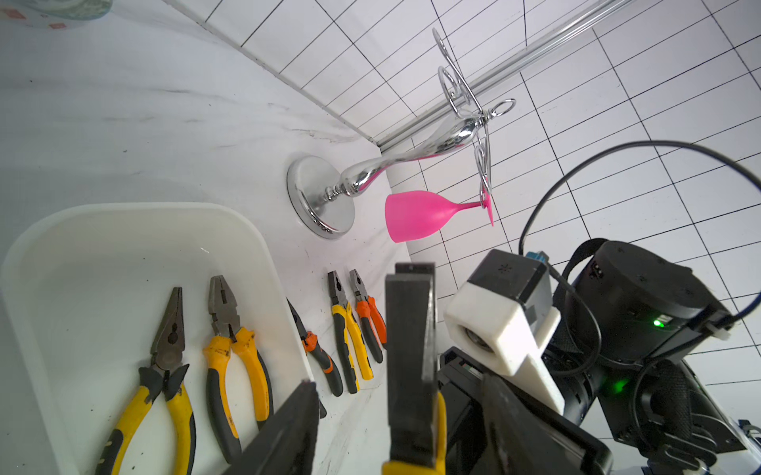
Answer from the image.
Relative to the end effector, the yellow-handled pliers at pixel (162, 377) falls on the left.
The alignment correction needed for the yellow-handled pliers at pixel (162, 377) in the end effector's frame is 194 mm to the left and 109 mm down.
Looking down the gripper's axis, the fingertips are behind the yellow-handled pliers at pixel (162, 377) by 87 mm.
